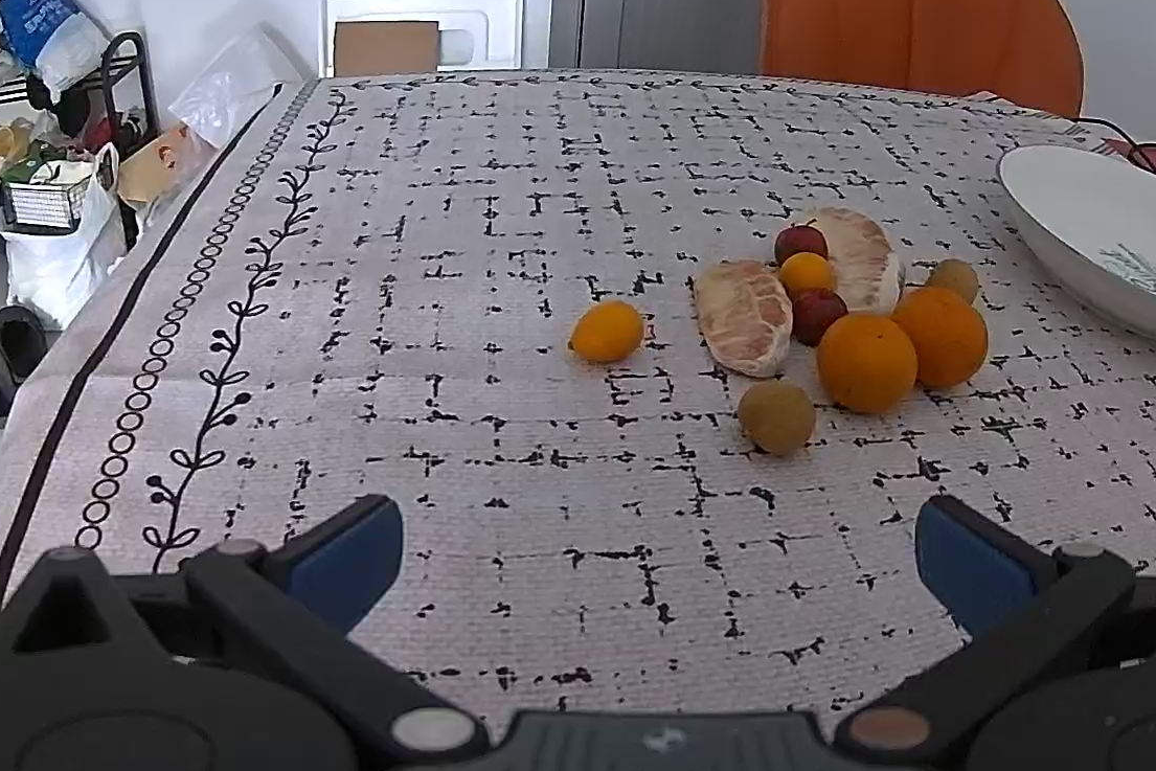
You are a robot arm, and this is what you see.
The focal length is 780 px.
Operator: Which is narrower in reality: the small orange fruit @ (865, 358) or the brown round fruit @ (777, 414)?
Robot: brown round fruit
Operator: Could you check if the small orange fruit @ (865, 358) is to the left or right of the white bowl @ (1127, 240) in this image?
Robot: left
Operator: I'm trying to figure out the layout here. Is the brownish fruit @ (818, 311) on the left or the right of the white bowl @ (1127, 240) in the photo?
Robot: left
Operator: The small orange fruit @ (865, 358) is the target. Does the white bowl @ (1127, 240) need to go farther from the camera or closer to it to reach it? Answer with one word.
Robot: closer
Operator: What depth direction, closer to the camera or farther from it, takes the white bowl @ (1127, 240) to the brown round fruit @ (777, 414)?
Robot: closer
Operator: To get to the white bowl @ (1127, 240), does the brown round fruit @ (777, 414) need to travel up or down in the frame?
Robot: up
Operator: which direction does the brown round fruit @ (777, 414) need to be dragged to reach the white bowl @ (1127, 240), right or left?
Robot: right
